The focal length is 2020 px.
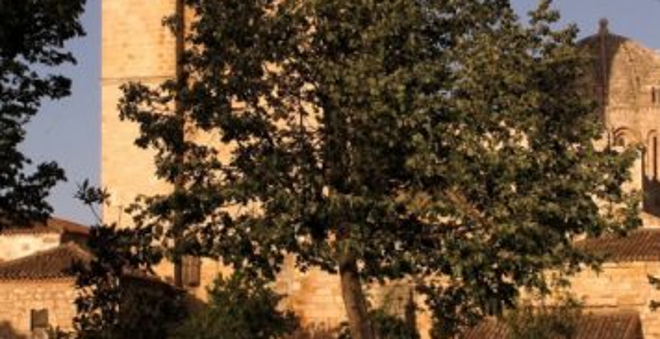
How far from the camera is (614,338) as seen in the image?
52203mm

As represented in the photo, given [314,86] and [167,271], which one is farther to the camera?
[167,271]

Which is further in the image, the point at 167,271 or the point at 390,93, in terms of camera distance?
the point at 167,271

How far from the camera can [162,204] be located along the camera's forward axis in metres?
30.3

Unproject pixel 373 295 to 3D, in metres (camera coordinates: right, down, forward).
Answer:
(1.20, 3.46, 55.37)

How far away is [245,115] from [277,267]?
89.5 inches

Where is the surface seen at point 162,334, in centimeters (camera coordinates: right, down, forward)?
(-230, 227, 2769)

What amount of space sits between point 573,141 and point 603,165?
674 mm

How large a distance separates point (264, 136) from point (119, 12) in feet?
110

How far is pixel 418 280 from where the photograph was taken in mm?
30314

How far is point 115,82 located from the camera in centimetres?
6209

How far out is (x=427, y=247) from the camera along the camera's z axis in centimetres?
2954

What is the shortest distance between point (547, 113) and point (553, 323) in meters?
20.8

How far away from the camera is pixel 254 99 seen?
29779 millimetres

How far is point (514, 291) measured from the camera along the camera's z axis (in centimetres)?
2875

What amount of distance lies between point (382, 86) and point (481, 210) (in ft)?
7.58

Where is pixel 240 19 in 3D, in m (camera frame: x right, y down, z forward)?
(-1.34, -2.24, 30.07)

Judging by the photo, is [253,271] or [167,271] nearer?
[253,271]

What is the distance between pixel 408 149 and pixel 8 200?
6208mm

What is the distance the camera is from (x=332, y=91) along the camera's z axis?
28661 millimetres

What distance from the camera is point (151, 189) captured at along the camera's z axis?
60230mm
